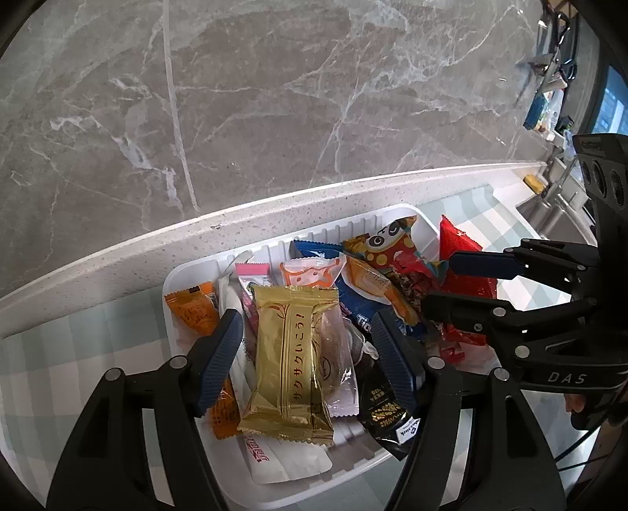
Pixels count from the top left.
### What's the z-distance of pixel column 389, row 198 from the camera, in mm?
268

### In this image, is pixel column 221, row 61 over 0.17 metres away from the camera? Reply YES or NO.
NO.

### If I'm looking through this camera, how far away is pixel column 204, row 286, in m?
0.19

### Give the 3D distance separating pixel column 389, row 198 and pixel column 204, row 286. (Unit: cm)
22

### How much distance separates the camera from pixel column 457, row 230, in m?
0.20

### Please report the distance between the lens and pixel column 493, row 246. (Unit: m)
0.30

